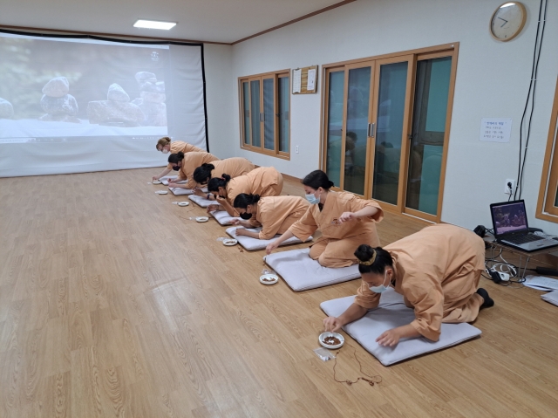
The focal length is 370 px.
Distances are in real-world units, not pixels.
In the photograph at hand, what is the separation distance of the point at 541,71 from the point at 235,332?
9.73 feet

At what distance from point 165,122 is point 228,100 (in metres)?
1.50

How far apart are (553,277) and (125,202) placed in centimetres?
470

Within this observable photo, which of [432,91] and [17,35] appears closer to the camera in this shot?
[432,91]

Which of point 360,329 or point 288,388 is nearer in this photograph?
point 288,388

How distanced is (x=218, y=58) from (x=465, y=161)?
606 centimetres

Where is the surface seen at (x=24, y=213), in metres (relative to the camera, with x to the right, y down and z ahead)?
(-3.09, 0.05, 4.50)

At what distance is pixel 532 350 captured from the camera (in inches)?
76.8

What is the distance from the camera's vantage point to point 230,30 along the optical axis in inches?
254

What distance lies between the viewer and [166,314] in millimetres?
2312

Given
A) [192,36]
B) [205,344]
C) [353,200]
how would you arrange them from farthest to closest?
[192,36] > [353,200] > [205,344]

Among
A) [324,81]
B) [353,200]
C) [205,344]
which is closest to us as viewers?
[205,344]

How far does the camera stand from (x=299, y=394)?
1.66 meters

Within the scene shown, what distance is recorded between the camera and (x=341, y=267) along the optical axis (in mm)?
2855

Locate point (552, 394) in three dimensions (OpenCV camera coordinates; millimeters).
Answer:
(1217, 827, 1645)

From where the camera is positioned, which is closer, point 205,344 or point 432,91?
point 205,344

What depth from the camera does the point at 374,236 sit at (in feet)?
9.47

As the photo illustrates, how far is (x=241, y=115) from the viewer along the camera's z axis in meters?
7.98

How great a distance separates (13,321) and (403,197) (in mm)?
3749

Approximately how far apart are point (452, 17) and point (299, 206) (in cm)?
227

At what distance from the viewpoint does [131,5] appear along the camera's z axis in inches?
191

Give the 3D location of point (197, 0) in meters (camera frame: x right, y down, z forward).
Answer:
(-1.01, -2.58, 4.57)

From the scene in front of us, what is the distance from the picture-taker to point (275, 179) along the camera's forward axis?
13.3 feet
